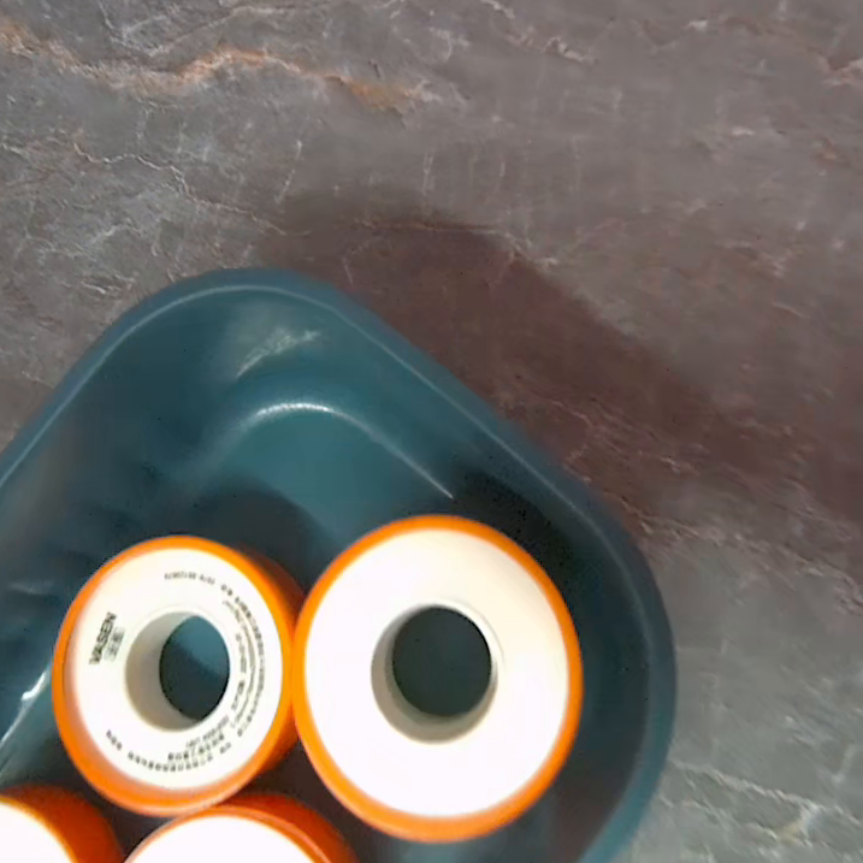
- Before I do anything, I need to know how wide the orange-sided plastic tape roll at column 437, row 778 is. Give it in cm. Number only.
= 6.8
- I'd like to know the distance between the orange-sided plastic tape roll at column 437, row 778 and the orange-rimmed roll at column 164, row 763. Give it in cm. Number only.
= 8.3
- Please report the distance between the lens and the orange-rimmed roll at column 164, row 763. Give it in cm. Number only.
= 22.3
